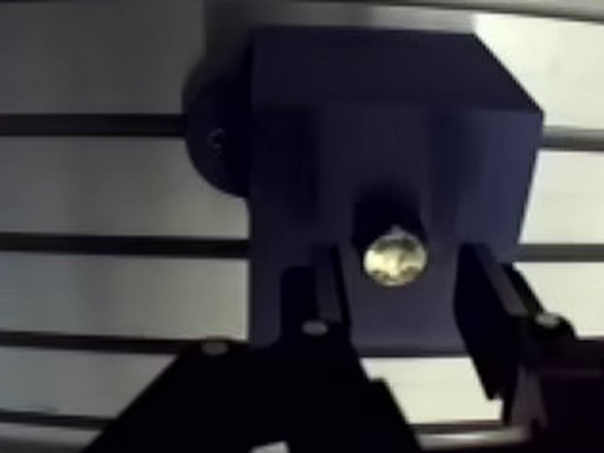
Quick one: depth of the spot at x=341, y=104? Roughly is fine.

It's about 17 cm away.

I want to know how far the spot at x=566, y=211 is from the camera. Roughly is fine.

Maybe 27 cm.

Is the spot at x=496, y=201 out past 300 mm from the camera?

no

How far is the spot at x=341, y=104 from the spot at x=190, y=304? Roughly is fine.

They're about 14 cm apart.

